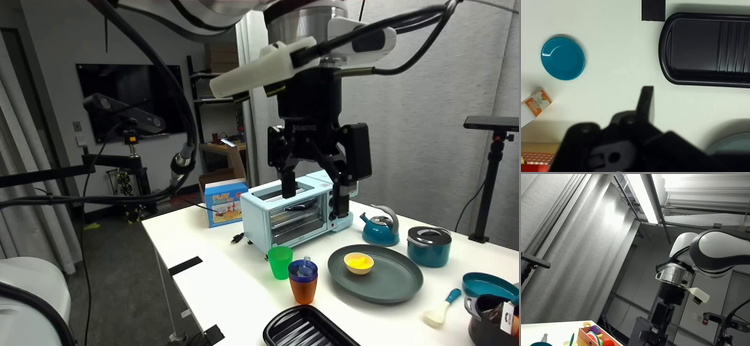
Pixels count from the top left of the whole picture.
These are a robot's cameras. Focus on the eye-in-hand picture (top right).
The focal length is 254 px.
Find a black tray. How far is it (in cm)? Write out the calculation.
Position in the image: (695, 47)
Edges: (720, 86), (723, 13)
Apparent span = √((723 - 720)² + (86 - 13)²) = 73 px
Actual span ≈ 15.2 cm
Depth = focal length × actual span / apparent span = 254 × 15.2 / 73 = 52.9 cm
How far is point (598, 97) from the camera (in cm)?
59.7
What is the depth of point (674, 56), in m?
0.555
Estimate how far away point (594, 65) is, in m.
0.574
